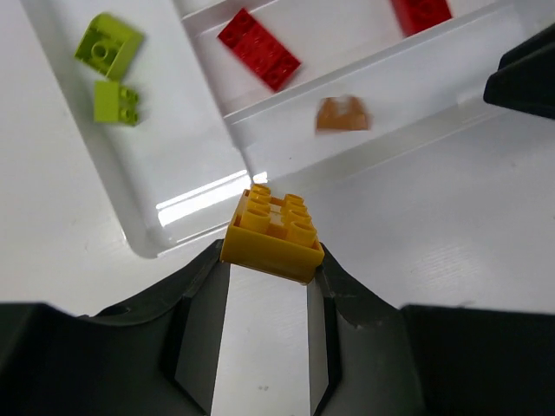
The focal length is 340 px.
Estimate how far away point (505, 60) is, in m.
0.155
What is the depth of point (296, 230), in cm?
11.5
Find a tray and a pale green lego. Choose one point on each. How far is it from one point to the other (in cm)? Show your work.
Tray: pixel (214, 132), depth ~ 29.8 cm
Pale green lego: pixel (108, 45), depth ~ 27.5 cm
Difference in the image plane ~ 10.6 cm
Depth difference = 29.8 - 27.5 = 2.3 cm
Distance = sqrt(difference in the image plane**2 + depth difference**2) = sqrt(10.6**2 + 2.3**2) = 10.8 cm
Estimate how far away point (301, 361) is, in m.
0.322
